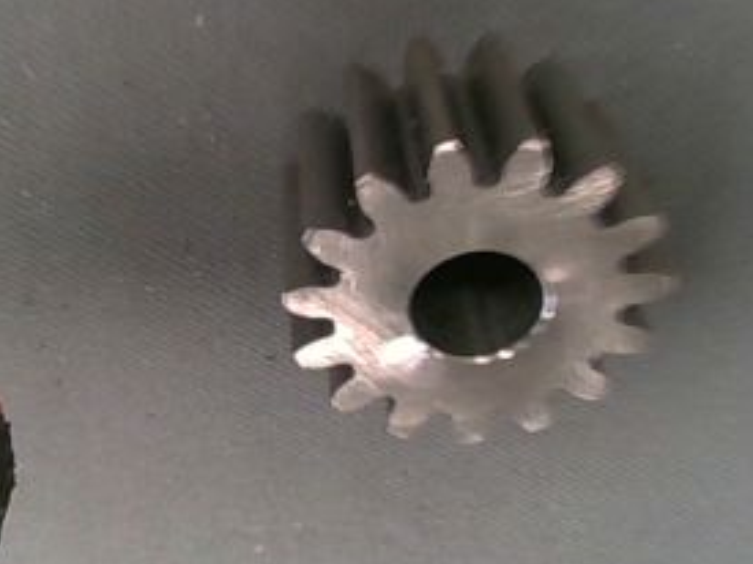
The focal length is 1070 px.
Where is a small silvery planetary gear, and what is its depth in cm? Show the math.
Pixel: (472, 277)
Edge pixels: (296, 228), (640, 251)
Span in the image = √((640 − 296)² + (251 − 228)²) = 345 px
Physical span ≈ 3.5 cm
Distance from the camera = focal length × physical span / span in the image = 1070 × 3.5 / 345 = 10.9 cm
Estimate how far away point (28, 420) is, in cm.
15.3
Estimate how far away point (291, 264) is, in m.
0.127
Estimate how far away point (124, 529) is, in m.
0.167
